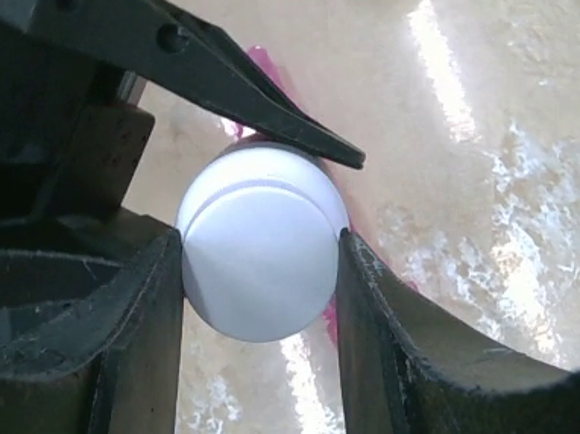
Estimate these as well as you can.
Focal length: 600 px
The estimated depth of pixel (193, 40) from the camera is 6.5 inches.
From the lens, pixel (468, 311) is about 13.5 inches away.
Between pixel (504, 219) and pixel (146, 158), the greater distance from the camera belongs to pixel (146, 158).
The 3D distance between pixel (146, 158) and pixel (500, 257) comes to 9.2 inches.
In this image, the depth of pixel (242, 64) is roughly 8.5 inches.
Judging by eye, pixel (56, 263) is 6.7 inches from the camera.
Looking through the camera, pixel (500, 257) is about 13.5 inches away.
